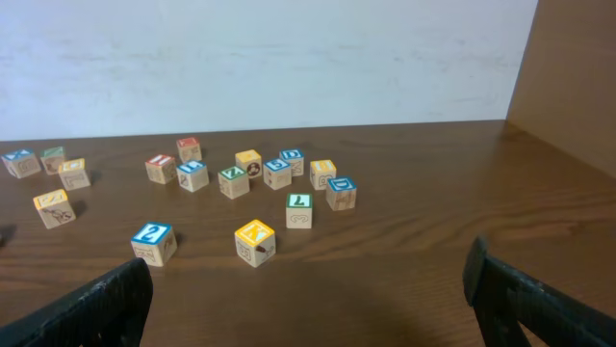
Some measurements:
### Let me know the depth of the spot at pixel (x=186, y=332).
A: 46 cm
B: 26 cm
B

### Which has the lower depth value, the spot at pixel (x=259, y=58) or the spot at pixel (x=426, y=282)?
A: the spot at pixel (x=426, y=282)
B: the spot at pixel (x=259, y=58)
A

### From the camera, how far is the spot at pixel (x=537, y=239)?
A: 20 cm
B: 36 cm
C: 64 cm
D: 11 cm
B

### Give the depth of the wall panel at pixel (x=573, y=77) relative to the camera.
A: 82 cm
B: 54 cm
B

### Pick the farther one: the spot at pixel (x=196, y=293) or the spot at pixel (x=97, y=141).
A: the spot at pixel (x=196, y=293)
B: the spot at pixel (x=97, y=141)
B

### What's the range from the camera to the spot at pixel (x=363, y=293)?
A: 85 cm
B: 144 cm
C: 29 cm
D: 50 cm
C

